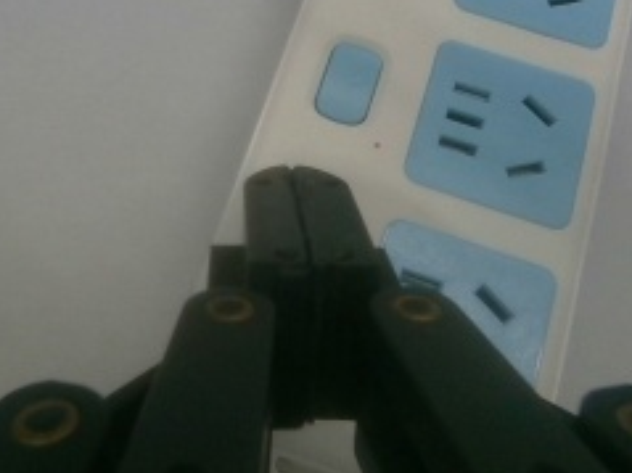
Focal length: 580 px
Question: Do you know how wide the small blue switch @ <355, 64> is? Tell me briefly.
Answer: Maybe 0.4in.

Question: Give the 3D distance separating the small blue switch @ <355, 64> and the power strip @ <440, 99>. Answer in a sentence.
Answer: That's roughly 0.8in.

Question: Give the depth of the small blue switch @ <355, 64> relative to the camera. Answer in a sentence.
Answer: I'd say 4.9in.

